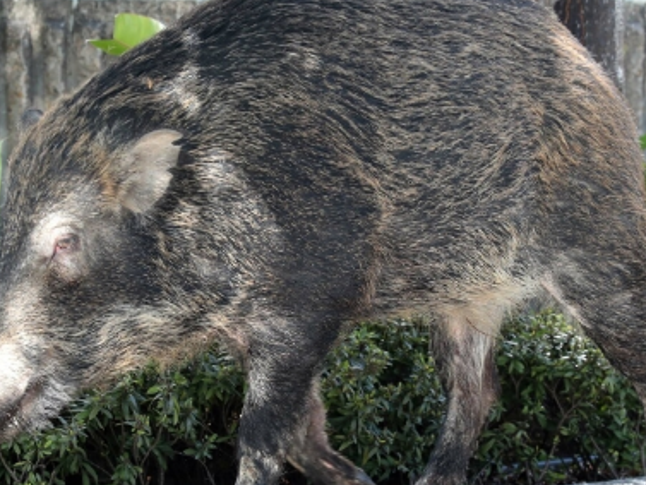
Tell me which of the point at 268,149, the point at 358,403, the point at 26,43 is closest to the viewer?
the point at 268,149

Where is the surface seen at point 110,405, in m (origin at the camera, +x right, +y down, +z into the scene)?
(-0.59, 0.45, 4.23)

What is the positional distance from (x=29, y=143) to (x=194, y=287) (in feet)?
1.76

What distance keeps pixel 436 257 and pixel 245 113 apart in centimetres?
61

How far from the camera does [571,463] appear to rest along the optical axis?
5112 mm

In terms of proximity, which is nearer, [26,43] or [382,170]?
[382,170]

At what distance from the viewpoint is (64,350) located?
349 centimetres

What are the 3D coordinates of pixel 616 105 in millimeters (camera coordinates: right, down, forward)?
(791, -370, 4195)

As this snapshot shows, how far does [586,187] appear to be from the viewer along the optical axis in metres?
4.02

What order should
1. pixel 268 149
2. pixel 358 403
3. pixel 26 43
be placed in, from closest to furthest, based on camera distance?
pixel 268 149 < pixel 358 403 < pixel 26 43

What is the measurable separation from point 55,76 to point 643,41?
3.23m

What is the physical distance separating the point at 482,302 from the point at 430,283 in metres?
0.27

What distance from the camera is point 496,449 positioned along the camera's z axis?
192 inches

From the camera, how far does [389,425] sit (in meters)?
4.77

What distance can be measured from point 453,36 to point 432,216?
0.48m

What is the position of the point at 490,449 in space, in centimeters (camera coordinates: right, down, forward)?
(53, 66, 488)

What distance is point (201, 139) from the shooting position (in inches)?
141

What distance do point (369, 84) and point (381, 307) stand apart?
55cm

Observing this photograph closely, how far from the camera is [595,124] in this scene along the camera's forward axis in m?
4.08

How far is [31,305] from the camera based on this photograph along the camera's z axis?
347 centimetres

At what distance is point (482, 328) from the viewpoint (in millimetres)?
4363

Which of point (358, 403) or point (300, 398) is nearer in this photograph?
point (300, 398)

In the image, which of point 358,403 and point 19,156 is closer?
point 19,156
